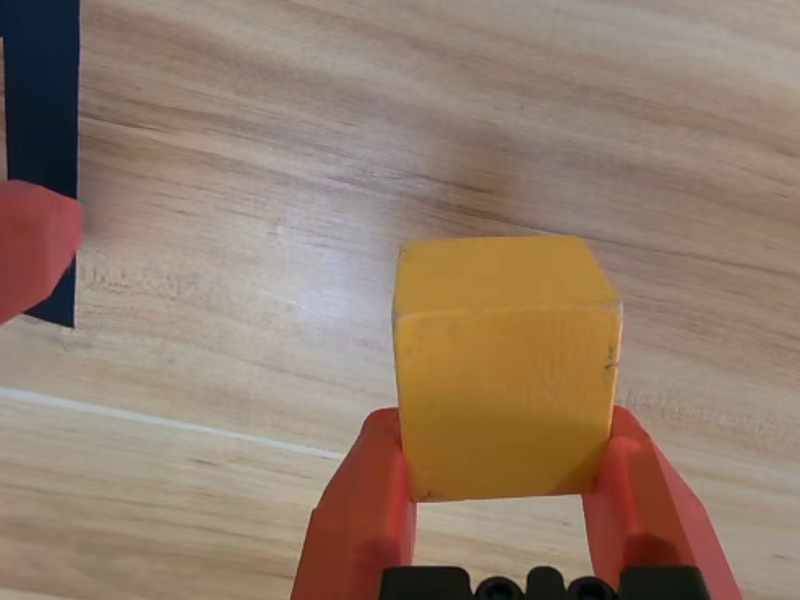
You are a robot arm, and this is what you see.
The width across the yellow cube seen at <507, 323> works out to 4.0 centimetres.
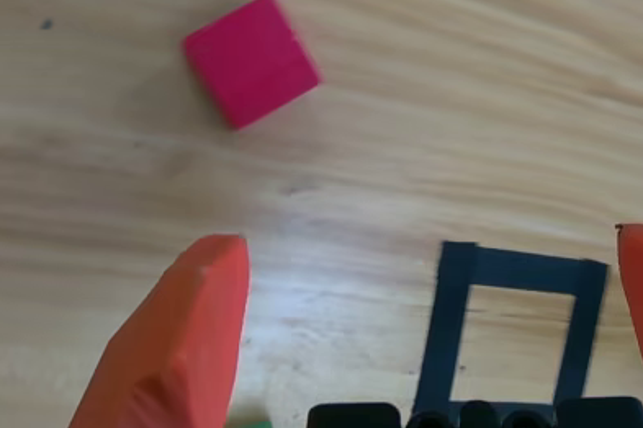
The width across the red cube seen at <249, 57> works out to 4.0 centimetres.
